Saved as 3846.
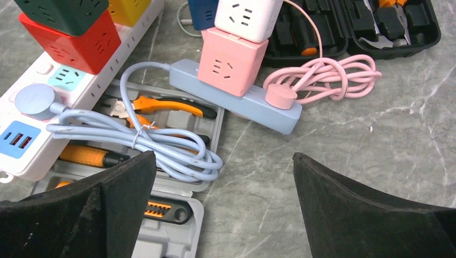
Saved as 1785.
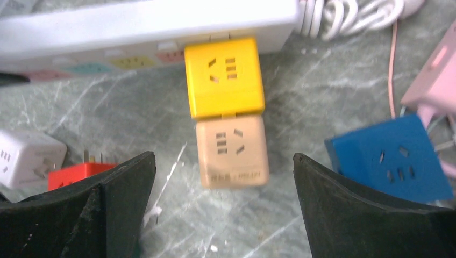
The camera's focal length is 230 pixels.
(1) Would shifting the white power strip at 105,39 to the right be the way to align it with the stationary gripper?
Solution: Yep.
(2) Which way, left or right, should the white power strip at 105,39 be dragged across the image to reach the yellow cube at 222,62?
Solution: Right.
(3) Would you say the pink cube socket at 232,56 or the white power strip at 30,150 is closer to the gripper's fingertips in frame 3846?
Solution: The pink cube socket.
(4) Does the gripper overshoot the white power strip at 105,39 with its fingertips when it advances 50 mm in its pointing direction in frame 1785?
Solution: Nope.
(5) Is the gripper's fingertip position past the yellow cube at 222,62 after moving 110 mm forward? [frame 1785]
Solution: Yep.
